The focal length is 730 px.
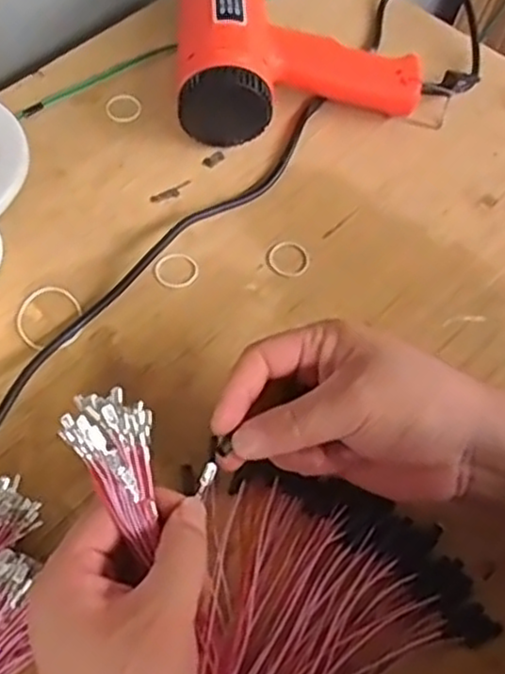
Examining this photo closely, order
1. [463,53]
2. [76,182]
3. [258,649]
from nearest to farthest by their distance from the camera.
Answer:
[258,649] < [76,182] < [463,53]

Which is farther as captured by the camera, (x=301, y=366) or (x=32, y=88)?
(x=32, y=88)

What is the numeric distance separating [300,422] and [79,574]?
0.12m

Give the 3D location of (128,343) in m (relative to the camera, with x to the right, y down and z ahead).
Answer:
(-0.081, 0.004, 0.472)

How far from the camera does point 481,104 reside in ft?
1.97

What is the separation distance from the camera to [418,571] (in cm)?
41.2

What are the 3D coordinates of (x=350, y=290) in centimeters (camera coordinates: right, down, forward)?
(6.6, -3.2, 50.1)

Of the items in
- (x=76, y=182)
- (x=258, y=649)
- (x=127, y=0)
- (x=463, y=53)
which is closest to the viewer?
(x=258, y=649)

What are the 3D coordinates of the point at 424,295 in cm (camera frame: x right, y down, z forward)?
(11.6, -2.9, 50.4)

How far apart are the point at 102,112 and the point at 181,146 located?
7.6 centimetres

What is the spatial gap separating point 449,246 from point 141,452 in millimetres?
293

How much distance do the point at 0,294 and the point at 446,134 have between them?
0.37 m

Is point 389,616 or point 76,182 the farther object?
point 76,182

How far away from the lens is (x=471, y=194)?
21.79 inches

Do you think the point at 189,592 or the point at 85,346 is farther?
the point at 85,346

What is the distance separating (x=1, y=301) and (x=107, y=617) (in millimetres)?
247

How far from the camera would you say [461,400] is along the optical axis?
1.215 ft

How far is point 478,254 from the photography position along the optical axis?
52.8cm

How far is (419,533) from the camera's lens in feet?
1.38

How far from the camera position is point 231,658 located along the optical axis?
38.1 centimetres

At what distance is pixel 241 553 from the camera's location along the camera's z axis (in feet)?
1.35

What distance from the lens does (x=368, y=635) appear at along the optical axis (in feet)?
1.29

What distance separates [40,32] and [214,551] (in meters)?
0.48
